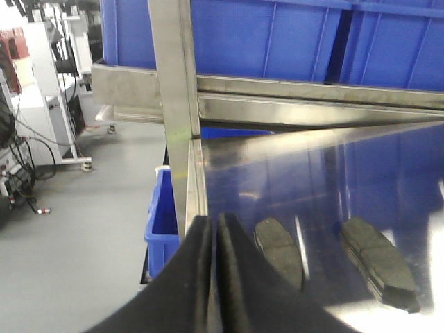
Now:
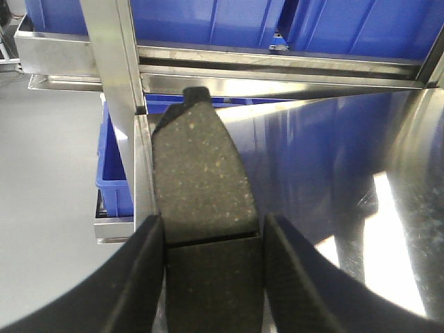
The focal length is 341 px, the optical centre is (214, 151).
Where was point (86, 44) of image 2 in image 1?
[151, 75]
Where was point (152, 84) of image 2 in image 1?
[208, 108]
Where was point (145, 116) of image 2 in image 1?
[199, 140]
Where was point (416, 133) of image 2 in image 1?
out of view
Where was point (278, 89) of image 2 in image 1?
[335, 116]
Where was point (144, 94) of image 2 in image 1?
[200, 120]
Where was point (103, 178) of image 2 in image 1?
[153, 232]
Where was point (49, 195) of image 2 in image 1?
[95, 281]
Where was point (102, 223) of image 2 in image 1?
hidden
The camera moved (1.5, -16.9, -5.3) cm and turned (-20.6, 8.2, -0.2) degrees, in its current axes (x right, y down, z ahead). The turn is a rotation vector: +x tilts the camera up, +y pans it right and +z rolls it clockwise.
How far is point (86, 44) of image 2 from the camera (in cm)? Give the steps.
Same point in image 1: (151, 75)
Lens distortion: small
With the camera's turn undone = (151, 75) rotated by (20.6, -8.2, 0.2) degrees = (83, -79)
Parallax in y = -79 − 44 = -123 px
Pixels from centre = -79 − 151 = -230 px
Depth = (focal length × move down − pixels from centre × move ahead) ÷ parallax = (341 × (-16.9) − (-230) × (-5.3)) ÷ (-123) = (-5762.9 − 1219) ÷ (-123) = -6981.9 ÷ (-123) = 56.8 cm
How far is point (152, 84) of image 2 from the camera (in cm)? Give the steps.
Same point in image 1: (208, 108)
Lens distortion: small
With the camera's turn undone = (208, 108) rotated by (20.6, -8.2, 0.2) degrees = (155, -31)
Parallax in y = -31 − 84 = -115 px
Pixels from centre = -31 − 151 = -182 px
Depth = (focal length × move down − pixels from centre × move ahead) ÷ parallax = (341 × (-16.9) − (-182) × (-5.3)) ÷ (-115) = (-5762.9 − 964.6) ÷ (-115) = -6727.5 ÷ (-115) = 58.5 cm
